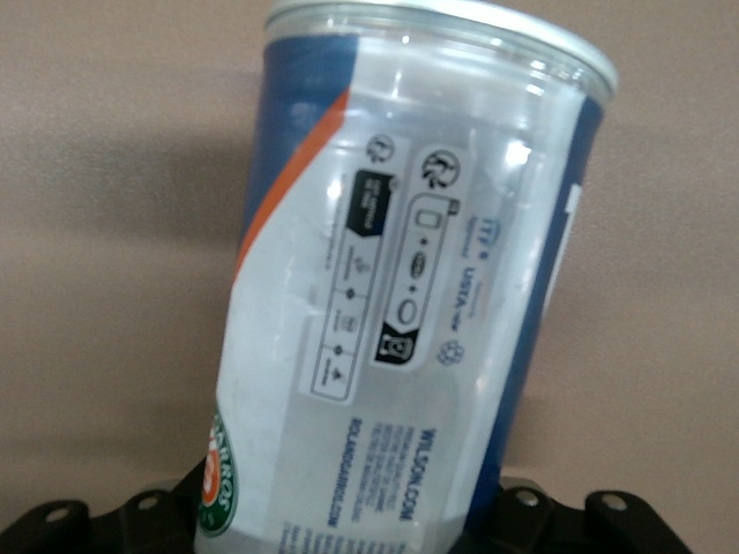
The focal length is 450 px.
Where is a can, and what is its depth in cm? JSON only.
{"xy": [427, 127], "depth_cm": 7.3}
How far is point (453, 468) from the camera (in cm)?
8.8
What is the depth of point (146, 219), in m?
0.14
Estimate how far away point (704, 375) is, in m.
0.15
